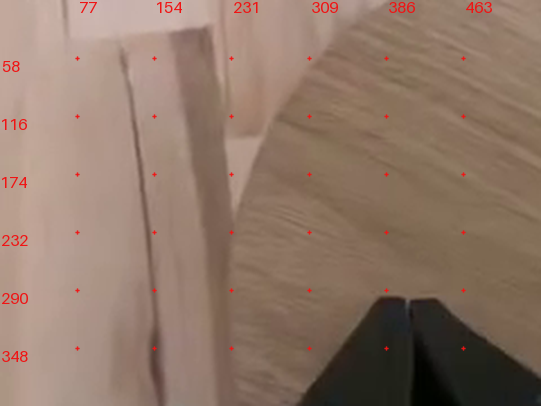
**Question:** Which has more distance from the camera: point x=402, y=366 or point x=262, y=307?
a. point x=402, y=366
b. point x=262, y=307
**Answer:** b. point x=262, y=307

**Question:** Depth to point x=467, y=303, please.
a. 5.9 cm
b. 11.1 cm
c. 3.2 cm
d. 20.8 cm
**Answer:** b. 11.1 cm

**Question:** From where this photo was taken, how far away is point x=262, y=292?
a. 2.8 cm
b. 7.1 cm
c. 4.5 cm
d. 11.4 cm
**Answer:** d. 11.4 cm

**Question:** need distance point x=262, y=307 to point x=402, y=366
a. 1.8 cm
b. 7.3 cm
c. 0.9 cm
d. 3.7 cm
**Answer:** d. 3.7 cm

